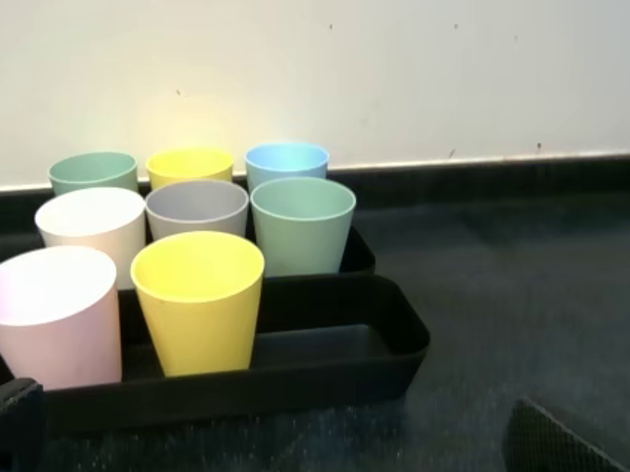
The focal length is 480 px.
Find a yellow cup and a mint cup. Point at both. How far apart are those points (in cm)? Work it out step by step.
Yellow cup: at (198, 268), depth ~ 30.6 cm
Mint cup: at (301, 206), depth ~ 38.6 cm
Difference across the image ~ 8.9 cm
Depth difference = 38.6 - 30.6 = 8.0 cm
Distance = sqrt(difference across the image**2 + depth difference**2) = sqrt(8.9**2 + 8.0**2) = 12.0 cm
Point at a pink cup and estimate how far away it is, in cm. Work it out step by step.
Pixel: (43, 298)
Opposite edges: (39, 250), (54, 387)
Apparent span = sqrt((54 - 39)**2 + (387 - 250)**2) = 138 px
Actual span ~ 8.1 cm
Depth = focal length * actual span / apparent span = 480 * 8.1 / 138 = 28.2 cm
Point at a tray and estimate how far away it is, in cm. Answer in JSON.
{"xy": [341, 341], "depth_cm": 34.5}
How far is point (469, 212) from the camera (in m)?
0.531
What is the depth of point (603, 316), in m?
0.370
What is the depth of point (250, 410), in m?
0.288
